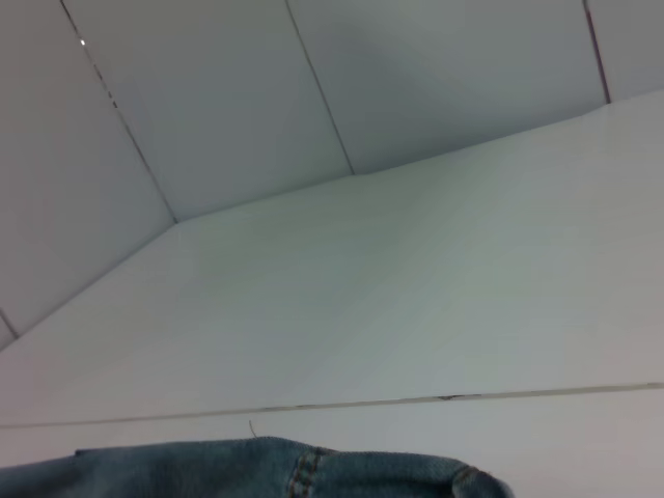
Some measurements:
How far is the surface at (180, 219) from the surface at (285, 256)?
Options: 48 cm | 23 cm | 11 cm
48 cm
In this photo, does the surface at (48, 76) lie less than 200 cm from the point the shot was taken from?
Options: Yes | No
Yes
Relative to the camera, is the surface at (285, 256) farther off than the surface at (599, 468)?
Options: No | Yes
Yes
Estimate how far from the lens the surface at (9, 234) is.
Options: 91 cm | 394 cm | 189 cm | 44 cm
91 cm
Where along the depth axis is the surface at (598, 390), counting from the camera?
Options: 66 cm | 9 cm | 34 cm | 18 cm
34 cm
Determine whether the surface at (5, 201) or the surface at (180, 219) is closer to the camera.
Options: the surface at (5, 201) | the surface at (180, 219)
the surface at (5, 201)
